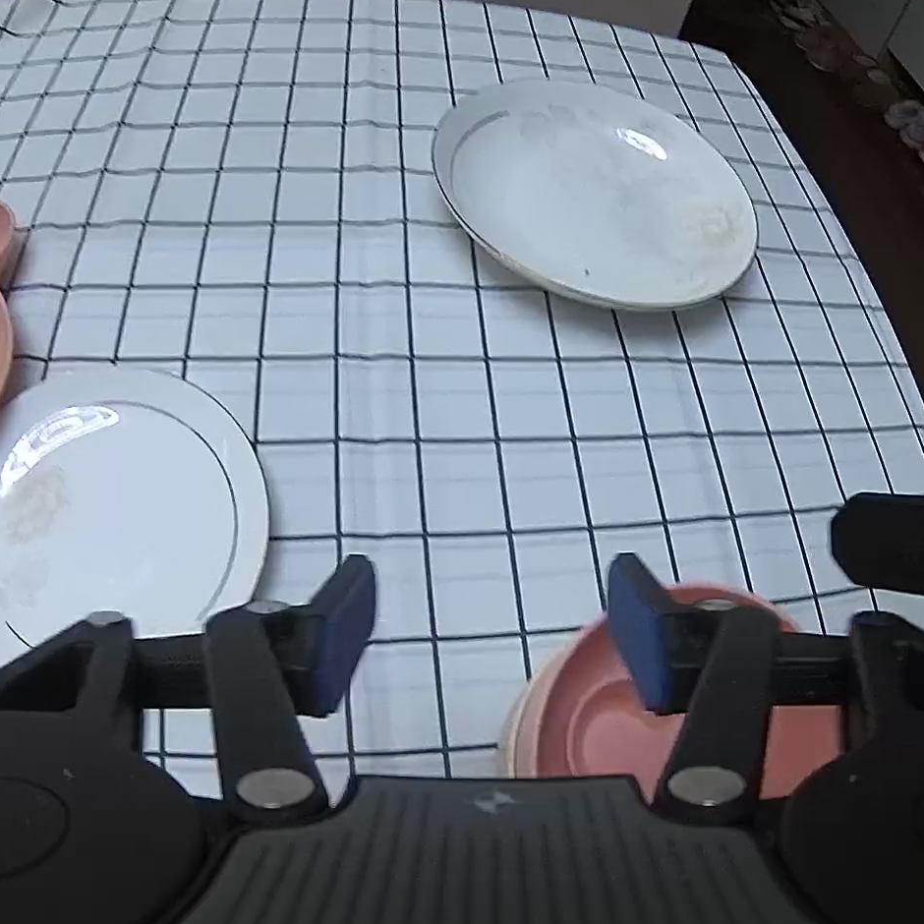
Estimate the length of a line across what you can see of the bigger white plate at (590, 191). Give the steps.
Actual size: about 20.4 cm
Opposite edges: (436, 136), (754, 252)
Size in the image = sqrt((754 - 436)^2 + (252 - 136)^2) = 338 px
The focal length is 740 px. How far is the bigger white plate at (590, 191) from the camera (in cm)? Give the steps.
Depth = focal length * actual size / size in the image = 740 * 20.4 / 338 = 44.7 cm
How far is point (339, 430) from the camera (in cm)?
34.2
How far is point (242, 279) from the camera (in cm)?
37.9
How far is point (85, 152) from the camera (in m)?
0.41
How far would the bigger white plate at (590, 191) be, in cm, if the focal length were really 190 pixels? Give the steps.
Depth = focal length * actual size / size in the image = 190 * 20.4 / 338 = 11.5 cm
